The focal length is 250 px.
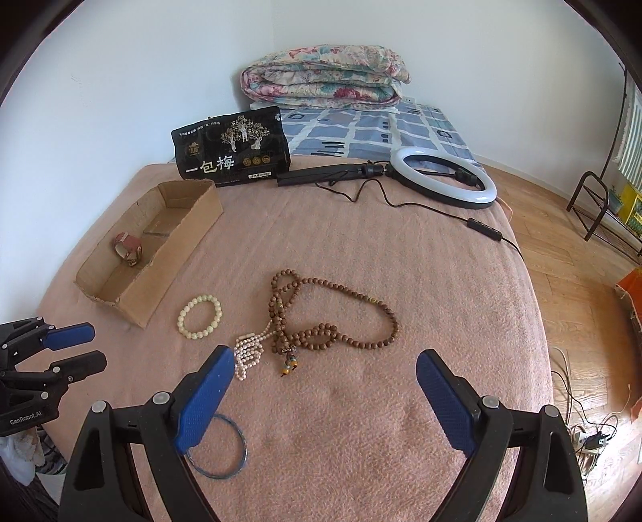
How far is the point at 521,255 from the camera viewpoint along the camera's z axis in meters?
0.336

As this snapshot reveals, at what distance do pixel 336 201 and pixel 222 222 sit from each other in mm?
197

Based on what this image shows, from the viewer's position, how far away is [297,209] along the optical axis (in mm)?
399

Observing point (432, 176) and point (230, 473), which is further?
point (432, 176)

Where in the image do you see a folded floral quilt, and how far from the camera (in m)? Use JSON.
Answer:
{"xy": [325, 76], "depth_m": 0.794}

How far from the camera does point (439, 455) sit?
170 millimetres

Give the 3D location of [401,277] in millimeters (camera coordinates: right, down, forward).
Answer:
(98, -2, 302)

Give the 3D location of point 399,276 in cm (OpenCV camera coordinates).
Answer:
(9.6, -0.3, 30.3)

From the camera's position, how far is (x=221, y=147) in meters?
0.412

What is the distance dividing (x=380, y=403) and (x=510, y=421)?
0.173m

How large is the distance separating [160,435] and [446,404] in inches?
3.85

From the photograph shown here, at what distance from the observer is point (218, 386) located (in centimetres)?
9.0

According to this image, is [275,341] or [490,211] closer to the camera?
[275,341]

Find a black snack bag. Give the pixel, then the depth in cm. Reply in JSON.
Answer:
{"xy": [232, 148], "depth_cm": 41.5}

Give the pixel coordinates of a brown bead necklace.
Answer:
[332, 317]

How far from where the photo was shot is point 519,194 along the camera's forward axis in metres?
1.079

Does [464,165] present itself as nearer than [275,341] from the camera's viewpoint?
No

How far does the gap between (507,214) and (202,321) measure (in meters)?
0.606

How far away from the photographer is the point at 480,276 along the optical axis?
298 mm

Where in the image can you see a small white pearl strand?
(249, 351)

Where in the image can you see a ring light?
[445, 176]

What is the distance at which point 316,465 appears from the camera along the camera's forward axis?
0.175 meters

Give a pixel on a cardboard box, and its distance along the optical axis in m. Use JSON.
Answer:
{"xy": [188, 237], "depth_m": 0.319}
